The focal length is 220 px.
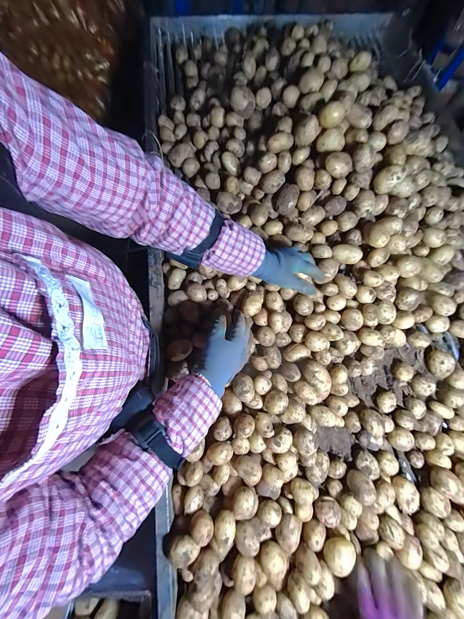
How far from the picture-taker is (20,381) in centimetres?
15.4

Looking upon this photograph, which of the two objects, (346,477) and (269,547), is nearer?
(269,547)

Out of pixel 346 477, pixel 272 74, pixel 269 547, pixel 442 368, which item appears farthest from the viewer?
pixel 272 74

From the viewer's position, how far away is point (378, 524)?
0.428 meters

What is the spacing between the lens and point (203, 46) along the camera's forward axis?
2.925ft

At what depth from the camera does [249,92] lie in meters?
0.604

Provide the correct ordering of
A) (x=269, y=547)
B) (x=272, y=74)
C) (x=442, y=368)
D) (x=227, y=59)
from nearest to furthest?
(x=269, y=547) → (x=442, y=368) → (x=272, y=74) → (x=227, y=59)

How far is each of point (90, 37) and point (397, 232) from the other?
1539 mm

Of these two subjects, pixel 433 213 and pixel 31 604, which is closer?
pixel 31 604

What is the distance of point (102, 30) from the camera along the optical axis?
3.536 feet

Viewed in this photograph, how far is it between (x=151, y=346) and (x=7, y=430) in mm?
256

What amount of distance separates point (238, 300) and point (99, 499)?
0.417 m

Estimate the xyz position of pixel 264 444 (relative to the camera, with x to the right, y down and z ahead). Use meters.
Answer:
(0.066, 0.274, 0.455)

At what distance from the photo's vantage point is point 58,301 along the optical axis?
0.164m

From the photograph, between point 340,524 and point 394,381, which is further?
point 394,381

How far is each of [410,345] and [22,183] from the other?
0.745m

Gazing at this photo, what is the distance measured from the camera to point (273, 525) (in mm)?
414

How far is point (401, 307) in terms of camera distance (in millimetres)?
527

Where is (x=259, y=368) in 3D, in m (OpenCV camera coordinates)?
(0.063, 0.137, 0.521)

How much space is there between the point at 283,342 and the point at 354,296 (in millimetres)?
199

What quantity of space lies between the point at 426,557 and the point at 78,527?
0.604 meters

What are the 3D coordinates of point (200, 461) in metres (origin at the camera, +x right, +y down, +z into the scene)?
(-0.063, 0.302, 0.448)

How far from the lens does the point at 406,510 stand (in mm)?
446
